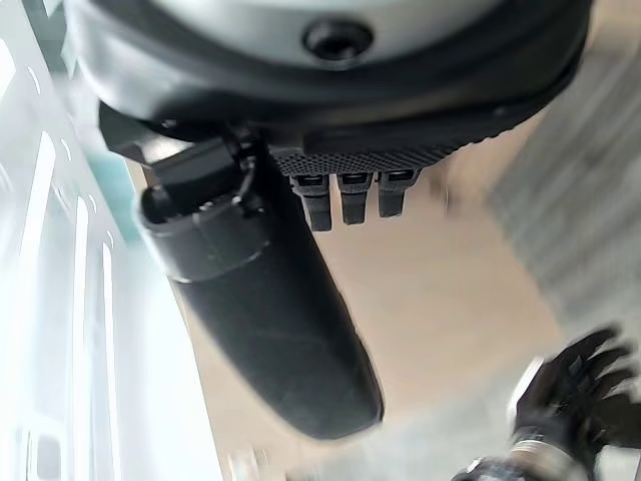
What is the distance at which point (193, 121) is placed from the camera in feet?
0.177

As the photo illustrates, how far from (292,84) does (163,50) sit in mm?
19

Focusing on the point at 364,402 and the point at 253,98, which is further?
the point at 364,402

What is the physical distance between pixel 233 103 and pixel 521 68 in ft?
0.152

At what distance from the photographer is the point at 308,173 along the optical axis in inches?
3.43

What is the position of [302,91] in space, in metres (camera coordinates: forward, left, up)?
(0.047, 0.002, 0.025)

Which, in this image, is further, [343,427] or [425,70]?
[343,427]

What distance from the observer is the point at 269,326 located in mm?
65

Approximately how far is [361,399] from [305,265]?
0.136 feet

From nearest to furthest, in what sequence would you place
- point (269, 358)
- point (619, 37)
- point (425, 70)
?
1. point (425, 70)
2. point (269, 358)
3. point (619, 37)

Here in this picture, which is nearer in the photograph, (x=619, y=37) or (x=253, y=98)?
(x=253, y=98)

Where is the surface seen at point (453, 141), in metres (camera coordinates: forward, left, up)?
(0.061, -0.027, 0.022)

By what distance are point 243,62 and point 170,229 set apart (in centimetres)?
3.0

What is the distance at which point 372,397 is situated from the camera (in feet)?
0.274

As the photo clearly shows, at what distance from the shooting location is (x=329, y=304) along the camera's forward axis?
7.0 centimetres

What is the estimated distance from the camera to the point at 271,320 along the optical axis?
0.212 ft

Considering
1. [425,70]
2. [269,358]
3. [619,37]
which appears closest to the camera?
[425,70]

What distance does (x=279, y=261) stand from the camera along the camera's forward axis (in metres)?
0.060

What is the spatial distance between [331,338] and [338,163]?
46mm

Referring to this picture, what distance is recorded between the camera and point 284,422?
0.261 ft

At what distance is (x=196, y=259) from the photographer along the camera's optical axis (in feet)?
0.187

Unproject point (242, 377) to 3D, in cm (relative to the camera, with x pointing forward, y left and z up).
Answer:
(7.3, 1.8, -3.1)

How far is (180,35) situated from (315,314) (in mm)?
54
